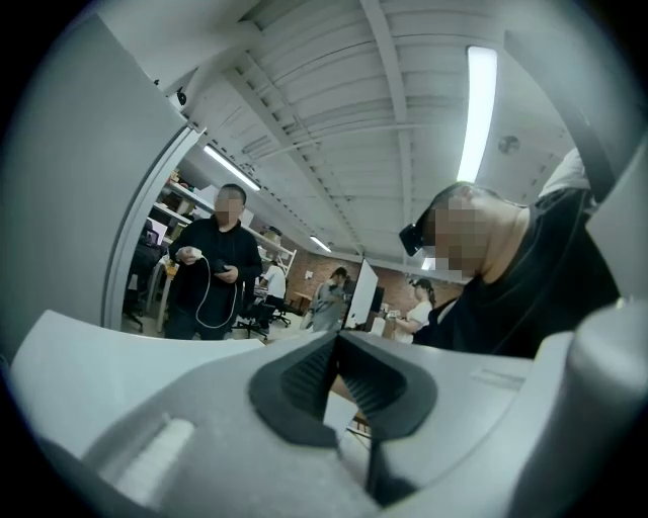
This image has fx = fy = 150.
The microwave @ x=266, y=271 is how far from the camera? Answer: There isn't a microwave in this view.
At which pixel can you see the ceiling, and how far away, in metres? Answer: x=344, y=121, 1.29 m
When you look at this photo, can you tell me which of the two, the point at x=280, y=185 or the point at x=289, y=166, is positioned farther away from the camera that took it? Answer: The point at x=280, y=185.
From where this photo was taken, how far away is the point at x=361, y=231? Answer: Approximately 3.77 m.
